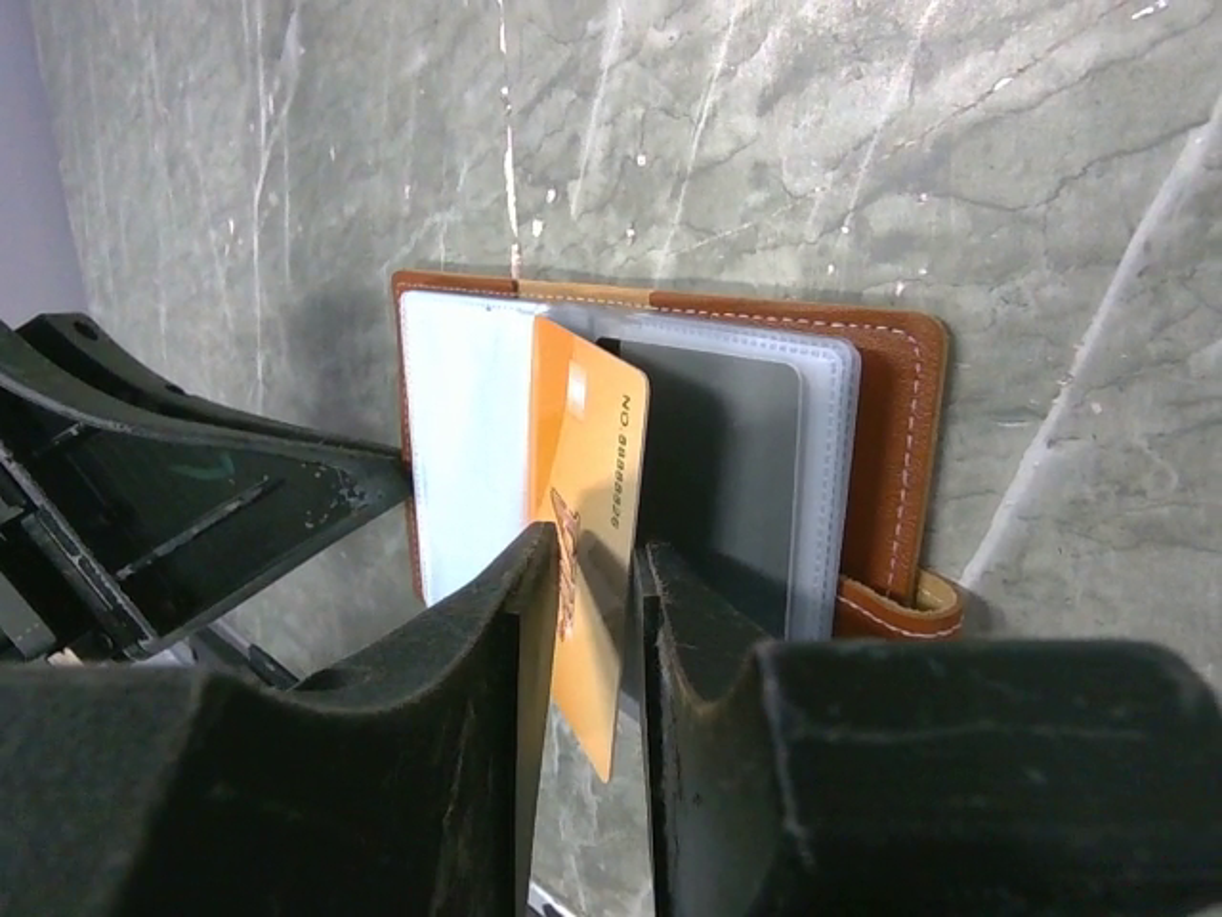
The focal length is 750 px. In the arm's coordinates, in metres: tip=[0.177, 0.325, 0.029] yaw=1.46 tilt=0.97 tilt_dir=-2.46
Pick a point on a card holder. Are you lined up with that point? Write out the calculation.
Card holder: at (888, 597)
Where the gripper would land if lowered vertically: (609, 537)
Gap right in the picture ~ 0.051 m
Gap up in the picture ~ 0.001 m
Picture right, in the arm's axes = (cos(yaw), sin(yaw)) = (cos(1.46), sin(1.46)) = (0.111, 0.994)
Picture up, in the arm's axes = (-sin(yaw), cos(yaw)) = (-0.994, 0.111)
Move = gap right * picture right + gap up * picture up = 0.051 * (0.111, 0.994) + 0.001 * (-0.994, 0.111) = (0.005, 0.051) m
Goal = tip + move = (0.177, 0.325) + (0.005, 0.051) = (0.182, 0.376) m
Length of the move = sqrt(0.005**2 + 0.051**2) = 0.051 m
Lined up (within 0.02 m)? 0.051 >= 0.02, so no
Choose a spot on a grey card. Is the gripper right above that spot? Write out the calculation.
Grey card: at (722, 430)
Where the gripper would land if lowered vertically: (609, 537)
Gap right in the picture ~ 0.023 m
Gap up in the picture ~ 0.025 m
Picture right, in the arm's axes = (cos(yaw), sin(yaw)) = (cos(1.46), sin(1.46)) = (0.111, 0.994)
Picture up, in the arm's axes = (-sin(yaw), cos(yaw)) = (-0.994, 0.111)
Move = gap right * picture right + gap up * picture up = 0.023 * (0.111, 0.994) + 0.025 * (-0.994, 0.111) = (-0.022, 0.026) m
Goal = tip + move = (0.177, 0.325) + (-0.022, 0.026) = (0.155, 0.351) m
Length of the move = sqrt((-0.022)**2 + 0.026**2) = 0.034 m
Lined up (within 0.02 m)? 0.034 >= 0.02, so no
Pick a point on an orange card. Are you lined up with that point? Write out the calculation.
Orange card: at (587, 396)
Where the gripper would land if lowered vertically: (609, 537)
Gap right in the picture ~ -0.003 m
Gap up in the picture ~ 0.029 m
Picture right, in the arm's axes = (cos(yaw), sin(yaw)) = (cos(1.46), sin(1.46)) = (0.111, 0.994)
Picture up, in the arm's axes = (-sin(yaw), cos(yaw)) = (-0.994, 0.111)
Move = gap right * picture right + gap up * picture up = -0.003 * (0.111, 0.994) + 0.029 * (-0.994, 0.111) = (-0.029, 0.000) m
Goal = tip + move = (0.177, 0.325) + (-0.029, 0.000) = (0.148, 0.325) m
Length of the move = sqrt((-0.029)**2 + 0.000**2) = 0.029 m
Lined up (within 0.02 m)? 0.029 >= 0.02, so no
